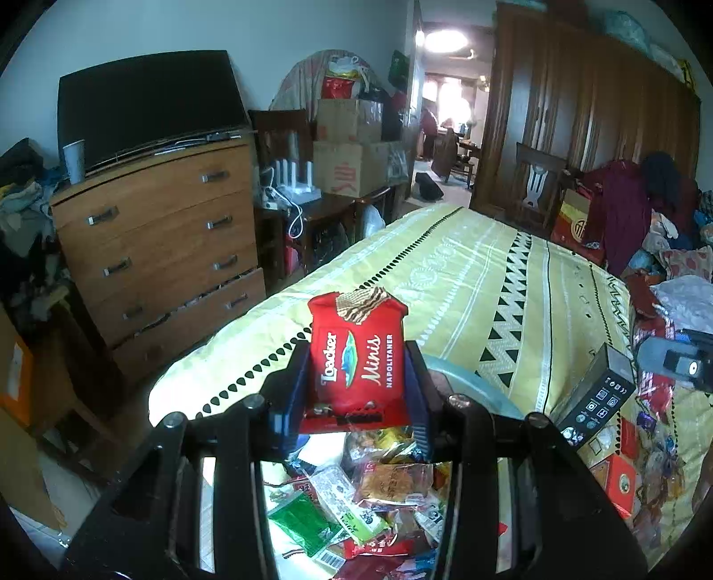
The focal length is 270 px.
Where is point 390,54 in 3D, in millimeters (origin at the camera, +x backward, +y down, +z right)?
(-1815, -2090, 348)

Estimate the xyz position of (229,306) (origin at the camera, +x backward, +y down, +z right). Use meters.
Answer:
(-1.083, 0.093, -0.522)

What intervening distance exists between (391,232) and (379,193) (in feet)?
2.906

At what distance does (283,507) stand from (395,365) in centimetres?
22.8

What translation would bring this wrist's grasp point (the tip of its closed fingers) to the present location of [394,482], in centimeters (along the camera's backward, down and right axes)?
(-7.8, 15.4, 4.0)

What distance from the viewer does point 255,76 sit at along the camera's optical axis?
1.055m

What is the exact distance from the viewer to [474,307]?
0.600 m

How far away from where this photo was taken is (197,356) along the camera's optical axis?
0.418m

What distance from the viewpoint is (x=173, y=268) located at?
2.636 feet

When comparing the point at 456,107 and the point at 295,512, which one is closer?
the point at 295,512

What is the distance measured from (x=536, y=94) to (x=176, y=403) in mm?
2373

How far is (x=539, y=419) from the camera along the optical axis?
57 millimetres

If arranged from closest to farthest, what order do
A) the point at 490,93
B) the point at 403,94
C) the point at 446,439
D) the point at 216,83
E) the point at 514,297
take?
the point at 446,439, the point at 514,297, the point at 216,83, the point at 490,93, the point at 403,94

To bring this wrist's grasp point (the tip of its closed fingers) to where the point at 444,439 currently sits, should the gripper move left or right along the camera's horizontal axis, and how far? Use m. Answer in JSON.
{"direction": "right", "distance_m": 0.025}

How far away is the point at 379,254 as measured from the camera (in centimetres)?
74.4

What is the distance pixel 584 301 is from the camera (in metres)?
0.676

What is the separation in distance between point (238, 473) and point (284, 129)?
1.601 meters

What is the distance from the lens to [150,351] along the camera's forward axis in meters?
0.792

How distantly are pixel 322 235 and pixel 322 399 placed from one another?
1.320 m

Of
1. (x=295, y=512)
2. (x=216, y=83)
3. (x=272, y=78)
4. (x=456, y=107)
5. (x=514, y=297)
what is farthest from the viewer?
(x=456, y=107)

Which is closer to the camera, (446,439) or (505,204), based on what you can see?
(446,439)

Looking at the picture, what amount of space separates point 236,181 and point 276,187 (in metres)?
0.372

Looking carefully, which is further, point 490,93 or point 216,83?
point 490,93

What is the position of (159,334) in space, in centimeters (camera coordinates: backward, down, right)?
(-81.2, 18.5, -70.9)

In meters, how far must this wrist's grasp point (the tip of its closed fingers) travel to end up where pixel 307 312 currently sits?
0.404

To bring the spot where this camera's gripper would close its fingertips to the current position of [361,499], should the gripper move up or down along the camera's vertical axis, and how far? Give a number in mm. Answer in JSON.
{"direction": "down", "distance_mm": 166}

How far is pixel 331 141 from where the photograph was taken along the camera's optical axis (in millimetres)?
1423
